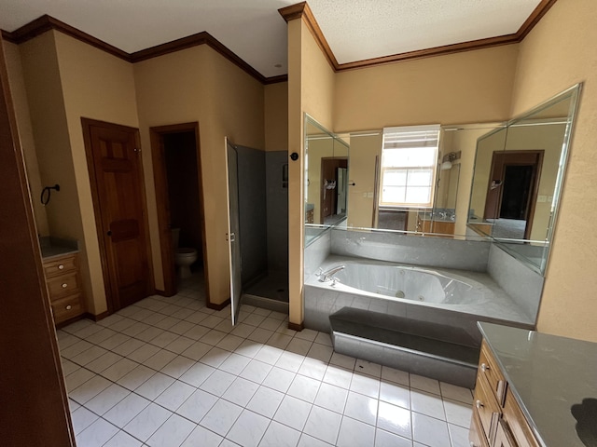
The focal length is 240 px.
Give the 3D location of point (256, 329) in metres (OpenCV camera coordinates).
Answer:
(-0.42, 1.04, 2.37)

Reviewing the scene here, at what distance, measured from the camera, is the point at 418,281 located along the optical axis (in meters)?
2.65

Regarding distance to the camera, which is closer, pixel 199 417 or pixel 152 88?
pixel 199 417

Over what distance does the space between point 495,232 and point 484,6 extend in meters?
1.87

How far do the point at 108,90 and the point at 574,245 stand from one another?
3913mm

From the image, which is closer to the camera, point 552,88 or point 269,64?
point 552,88

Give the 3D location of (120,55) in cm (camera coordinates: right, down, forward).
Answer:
(-183, -173, 248)

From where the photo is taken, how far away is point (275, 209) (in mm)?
3436

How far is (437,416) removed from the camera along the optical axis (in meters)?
1.49

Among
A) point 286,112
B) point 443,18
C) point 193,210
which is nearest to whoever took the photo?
point 443,18

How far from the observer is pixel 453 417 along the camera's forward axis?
148cm

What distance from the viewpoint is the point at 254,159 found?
3.11 meters

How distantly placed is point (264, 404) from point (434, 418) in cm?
106

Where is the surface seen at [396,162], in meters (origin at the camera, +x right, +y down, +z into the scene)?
(1.13, -0.70, 2.77)

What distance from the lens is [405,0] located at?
1729mm

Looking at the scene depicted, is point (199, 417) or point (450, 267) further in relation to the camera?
point (450, 267)

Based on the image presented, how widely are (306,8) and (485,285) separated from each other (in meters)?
2.83

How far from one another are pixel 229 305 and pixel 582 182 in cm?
305

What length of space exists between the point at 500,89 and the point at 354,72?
140 centimetres

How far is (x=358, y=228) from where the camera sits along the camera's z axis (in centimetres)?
298

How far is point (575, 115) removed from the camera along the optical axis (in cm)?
146

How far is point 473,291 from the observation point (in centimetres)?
226

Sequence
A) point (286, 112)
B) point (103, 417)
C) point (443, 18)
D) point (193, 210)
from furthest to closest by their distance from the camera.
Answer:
point (193, 210)
point (286, 112)
point (443, 18)
point (103, 417)
